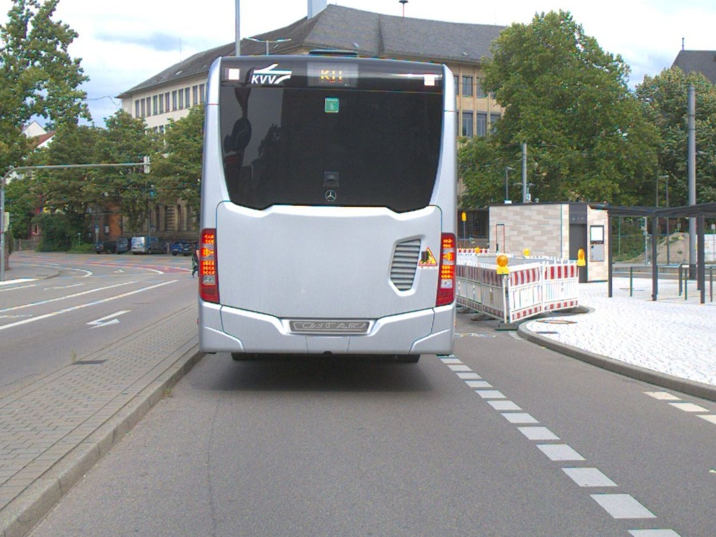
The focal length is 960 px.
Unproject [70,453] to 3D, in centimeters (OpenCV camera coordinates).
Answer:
(-184, 113, 630)

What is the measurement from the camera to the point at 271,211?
29.9 ft

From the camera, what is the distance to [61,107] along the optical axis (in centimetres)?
5260

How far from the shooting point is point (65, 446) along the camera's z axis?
6599 mm

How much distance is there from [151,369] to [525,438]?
184 inches

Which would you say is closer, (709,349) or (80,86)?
(709,349)

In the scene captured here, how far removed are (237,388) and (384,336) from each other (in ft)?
5.73

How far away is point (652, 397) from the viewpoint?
9571mm

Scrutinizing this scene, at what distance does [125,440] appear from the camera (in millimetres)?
7280

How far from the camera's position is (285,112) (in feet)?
30.0

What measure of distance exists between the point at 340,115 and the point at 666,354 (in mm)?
5905

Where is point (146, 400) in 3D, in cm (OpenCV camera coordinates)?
(-182, 108, 845)

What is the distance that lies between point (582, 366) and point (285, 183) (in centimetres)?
500

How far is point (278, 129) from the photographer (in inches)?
359

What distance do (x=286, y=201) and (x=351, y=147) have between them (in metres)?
0.79

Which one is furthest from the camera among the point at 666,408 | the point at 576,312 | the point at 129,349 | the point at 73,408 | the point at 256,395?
the point at 576,312

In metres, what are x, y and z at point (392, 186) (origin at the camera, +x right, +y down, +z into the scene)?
(0.34, -0.75, 9.14)

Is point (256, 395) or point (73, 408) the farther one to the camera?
point (256, 395)

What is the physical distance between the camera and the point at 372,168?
914 cm

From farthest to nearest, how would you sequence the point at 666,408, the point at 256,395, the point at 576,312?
the point at 576,312 → the point at 256,395 → the point at 666,408

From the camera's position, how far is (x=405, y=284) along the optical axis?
9.20 metres

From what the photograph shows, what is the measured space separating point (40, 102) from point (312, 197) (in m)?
45.9
